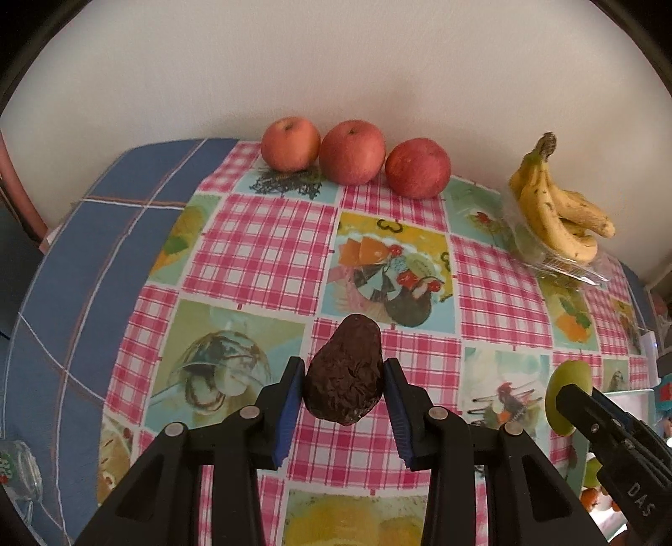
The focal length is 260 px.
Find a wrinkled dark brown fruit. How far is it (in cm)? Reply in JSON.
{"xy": [344, 378], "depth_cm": 10.3}
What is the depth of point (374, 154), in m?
0.245
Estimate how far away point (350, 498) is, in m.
0.140
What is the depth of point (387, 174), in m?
0.270
